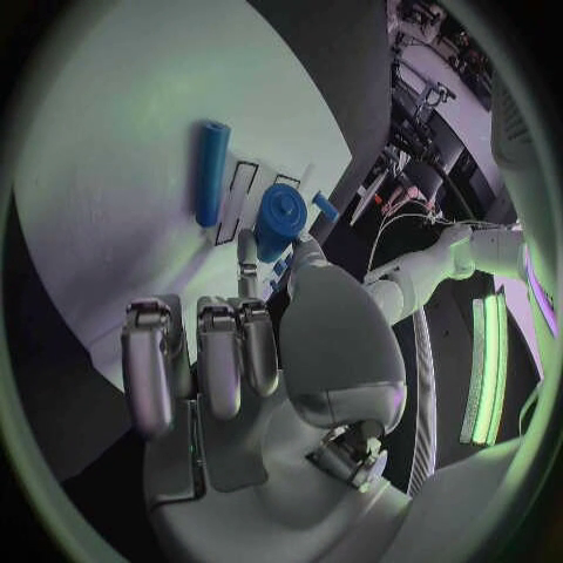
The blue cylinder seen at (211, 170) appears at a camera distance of 7.1 cm.
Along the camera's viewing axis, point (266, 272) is 28.9 cm out.
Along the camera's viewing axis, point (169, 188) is 7.1 cm out.
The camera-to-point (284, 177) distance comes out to 11.7 cm.
